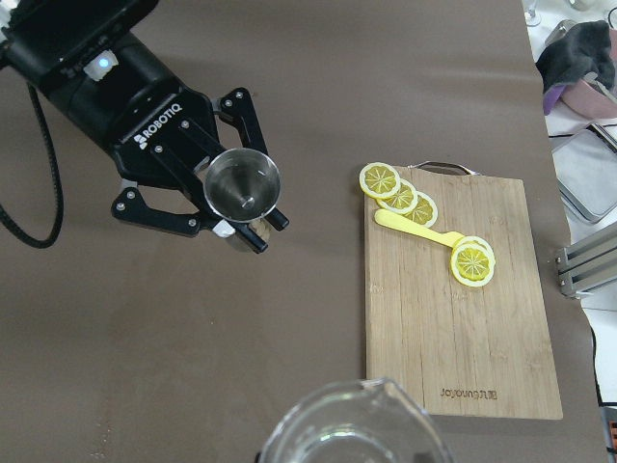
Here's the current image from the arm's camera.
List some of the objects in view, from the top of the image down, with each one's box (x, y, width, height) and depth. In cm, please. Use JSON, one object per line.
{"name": "dark gray cloth", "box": [536, 20, 79, 74], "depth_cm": 84.3}
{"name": "yellow lemon slice", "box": [360, 162, 41, 37], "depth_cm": 61.5}
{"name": "wooden cutting board", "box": [364, 168, 199, 252], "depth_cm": 54.4}
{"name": "yellow lemon slice", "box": [376, 178, 42, 36], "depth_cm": 60.7}
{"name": "yellow lemon slice", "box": [405, 191, 33, 37], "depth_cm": 60.5}
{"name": "yellow lemon slice", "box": [450, 243, 45, 44], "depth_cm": 58.0}

